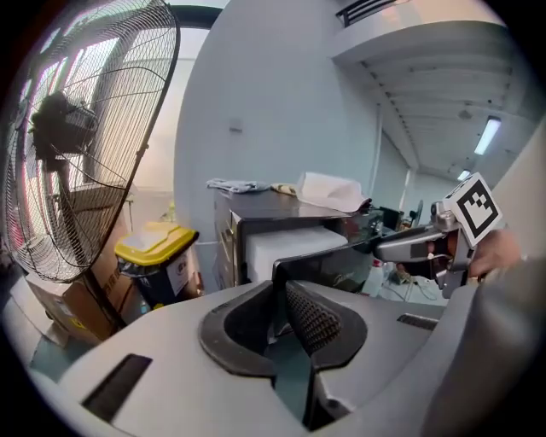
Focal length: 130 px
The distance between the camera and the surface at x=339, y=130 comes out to 111.0 centimeters.
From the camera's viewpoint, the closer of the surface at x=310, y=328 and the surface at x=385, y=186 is the surface at x=310, y=328.
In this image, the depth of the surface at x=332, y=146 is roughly 112.8 centimeters.
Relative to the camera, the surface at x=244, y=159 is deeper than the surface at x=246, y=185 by 41.5 centimeters.
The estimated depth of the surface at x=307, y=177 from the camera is 34.0 centimeters.
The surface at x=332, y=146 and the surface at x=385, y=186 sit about 215.1 centimeters from each other.
